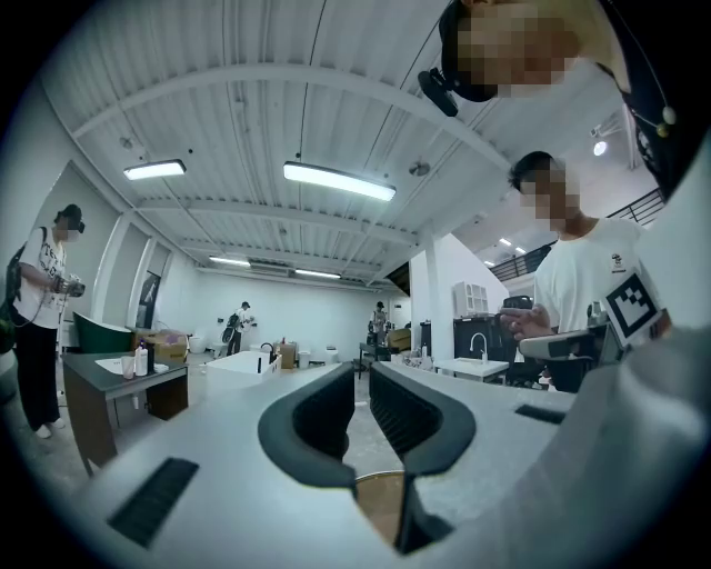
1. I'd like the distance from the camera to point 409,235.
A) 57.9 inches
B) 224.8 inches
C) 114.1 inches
C
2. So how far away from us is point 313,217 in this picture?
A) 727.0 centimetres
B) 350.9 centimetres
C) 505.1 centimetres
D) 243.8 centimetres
D
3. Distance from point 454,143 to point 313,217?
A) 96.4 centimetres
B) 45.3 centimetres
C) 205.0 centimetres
C
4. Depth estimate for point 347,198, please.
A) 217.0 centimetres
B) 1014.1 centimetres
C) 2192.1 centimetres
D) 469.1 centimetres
A
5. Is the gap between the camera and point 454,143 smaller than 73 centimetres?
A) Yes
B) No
B
